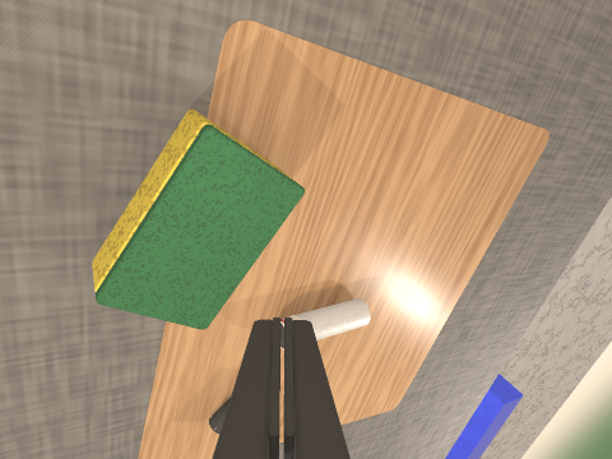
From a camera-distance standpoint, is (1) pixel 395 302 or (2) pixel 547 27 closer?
(2) pixel 547 27

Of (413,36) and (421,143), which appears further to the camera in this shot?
(421,143)

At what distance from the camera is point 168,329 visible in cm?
22.3

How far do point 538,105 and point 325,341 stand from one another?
243 mm

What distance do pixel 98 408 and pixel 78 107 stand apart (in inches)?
7.19

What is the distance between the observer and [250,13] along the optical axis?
0.162m

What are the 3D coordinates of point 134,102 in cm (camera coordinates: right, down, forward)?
(-7.3, -5.4, 15.6)

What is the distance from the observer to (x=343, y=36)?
189 millimetres

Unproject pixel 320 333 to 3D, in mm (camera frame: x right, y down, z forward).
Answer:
(10, 73, 264)

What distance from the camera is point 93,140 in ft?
0.507

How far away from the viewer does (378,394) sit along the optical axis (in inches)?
15.76

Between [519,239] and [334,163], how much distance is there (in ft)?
0.834

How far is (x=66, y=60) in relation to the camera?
0.137 m

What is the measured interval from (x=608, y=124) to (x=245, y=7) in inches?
14.16

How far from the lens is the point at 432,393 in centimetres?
47.1

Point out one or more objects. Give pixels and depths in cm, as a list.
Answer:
- sponge (193, 227): 16.1 cm
- battery (333, 319): 26.9 cm

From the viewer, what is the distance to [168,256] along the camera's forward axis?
162 millimetres

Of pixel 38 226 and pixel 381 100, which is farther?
pixel 381 100
